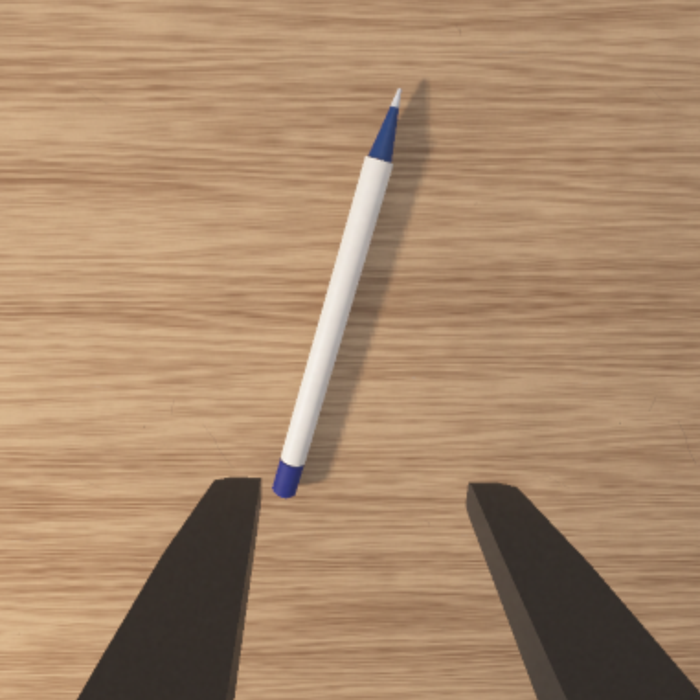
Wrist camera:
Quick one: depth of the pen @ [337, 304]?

I'd say 19 cm.

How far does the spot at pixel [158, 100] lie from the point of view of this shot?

Depth: 17 cm.

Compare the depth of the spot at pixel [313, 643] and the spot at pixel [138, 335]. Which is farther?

The spot at pixel [313, 643] is farther.

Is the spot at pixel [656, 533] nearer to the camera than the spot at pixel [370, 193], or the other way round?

The spot at pixel [370, 193] is nearer.

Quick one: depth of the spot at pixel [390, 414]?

Looks like 22 cm.

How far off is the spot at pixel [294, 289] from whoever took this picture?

20 cm from the camera.

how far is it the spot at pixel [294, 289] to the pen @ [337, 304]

Roughly 2 cm.

